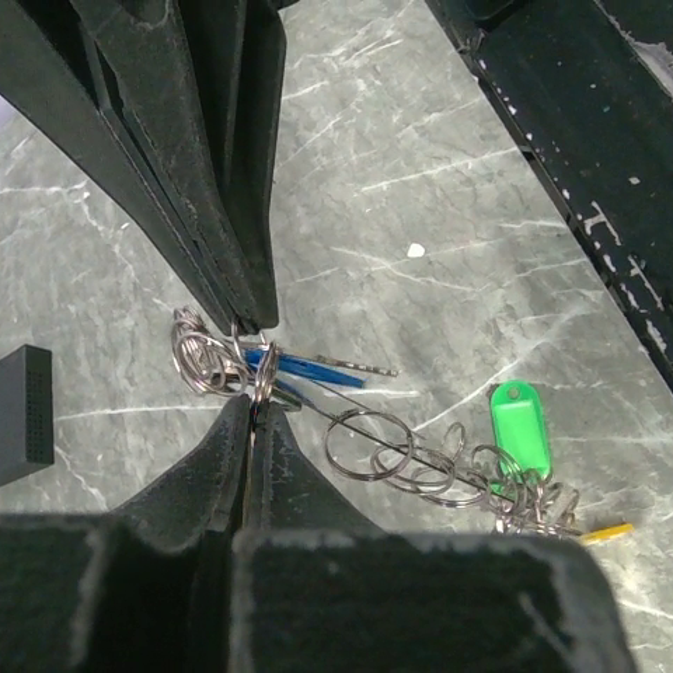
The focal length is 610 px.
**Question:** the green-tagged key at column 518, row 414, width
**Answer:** 21 millimeters, roughly.

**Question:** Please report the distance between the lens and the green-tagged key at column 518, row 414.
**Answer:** 272 millimeters from the camera.

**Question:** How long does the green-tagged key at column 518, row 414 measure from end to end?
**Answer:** Roughly 41 millimeters at its longest.

